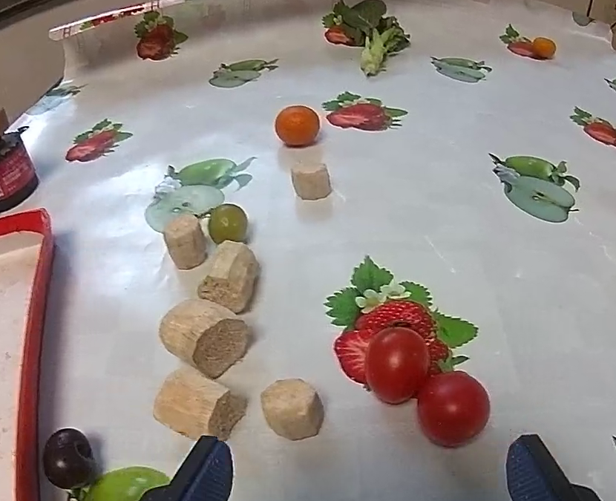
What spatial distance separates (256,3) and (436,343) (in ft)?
1.817

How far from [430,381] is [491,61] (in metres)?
0.514

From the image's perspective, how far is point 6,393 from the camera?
0.708ft

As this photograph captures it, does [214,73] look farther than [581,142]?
Yes

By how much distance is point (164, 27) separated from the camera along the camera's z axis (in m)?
0.589

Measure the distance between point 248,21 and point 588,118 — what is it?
0.463 meters

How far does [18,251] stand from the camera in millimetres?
302

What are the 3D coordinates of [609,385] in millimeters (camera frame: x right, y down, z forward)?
(159, 68, 196)

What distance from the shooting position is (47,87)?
1339mm

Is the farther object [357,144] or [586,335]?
[357,144]

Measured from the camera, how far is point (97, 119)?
479 mm

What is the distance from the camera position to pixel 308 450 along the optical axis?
0.189 m

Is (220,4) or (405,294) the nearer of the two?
(405,294)

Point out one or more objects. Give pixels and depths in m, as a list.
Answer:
- red-rimmed tray [43,280]: 0.258 m
- red-labelled jar [1,174]: 0.344 m
- small orange fruit [543,47]: 0.563 m
- green fruit [228,222]: 0.281 m
- leafy vegetable [377,33]: 0.540 m
- dark plum [67,457]: 0.171 m

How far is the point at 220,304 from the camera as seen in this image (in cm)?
24.6

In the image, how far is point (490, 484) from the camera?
16.8 cm

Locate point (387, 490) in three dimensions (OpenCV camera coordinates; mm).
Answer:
(32, 101, 172)

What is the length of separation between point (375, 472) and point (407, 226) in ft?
0.542
